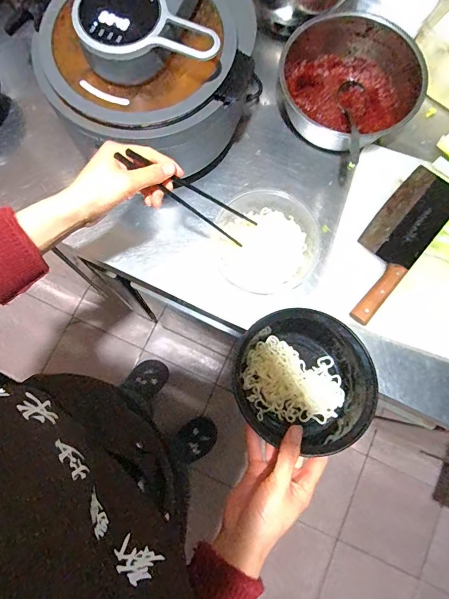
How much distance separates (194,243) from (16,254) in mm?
314

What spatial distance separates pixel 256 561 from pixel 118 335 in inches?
45.77

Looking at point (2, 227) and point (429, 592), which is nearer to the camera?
point (2, 227)

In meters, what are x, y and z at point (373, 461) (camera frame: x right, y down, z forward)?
(0.552, 0.601, 1.404)

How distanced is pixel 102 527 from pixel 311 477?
0.785ft

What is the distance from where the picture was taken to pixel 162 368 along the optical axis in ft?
4.39

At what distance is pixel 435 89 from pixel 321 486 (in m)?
1.30

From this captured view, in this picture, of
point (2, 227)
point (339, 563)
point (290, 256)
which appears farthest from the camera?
point (339, 563)

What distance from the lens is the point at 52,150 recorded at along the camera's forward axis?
71.6cm

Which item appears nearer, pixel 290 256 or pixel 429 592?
pixel 290 256

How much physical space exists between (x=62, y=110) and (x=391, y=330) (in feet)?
2.00

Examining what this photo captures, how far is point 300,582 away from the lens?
4.438ft

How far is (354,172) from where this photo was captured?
68.6 centimetres

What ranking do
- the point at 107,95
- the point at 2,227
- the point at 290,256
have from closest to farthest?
the point at 2,227 → the point at 107,95 → the point at 290,256

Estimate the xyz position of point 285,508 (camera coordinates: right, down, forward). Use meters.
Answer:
(0.061, 0.209, 0.375)

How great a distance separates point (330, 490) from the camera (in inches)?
55.44

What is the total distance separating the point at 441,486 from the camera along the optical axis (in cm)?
135.6

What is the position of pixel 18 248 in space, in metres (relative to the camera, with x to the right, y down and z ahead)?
(-0.216, -0.053, 0.381)

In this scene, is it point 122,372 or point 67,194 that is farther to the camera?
point 122,372

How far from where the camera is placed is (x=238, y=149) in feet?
2.29

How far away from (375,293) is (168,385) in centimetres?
93.6

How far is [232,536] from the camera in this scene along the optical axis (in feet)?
1.23

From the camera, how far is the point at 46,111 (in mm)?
693
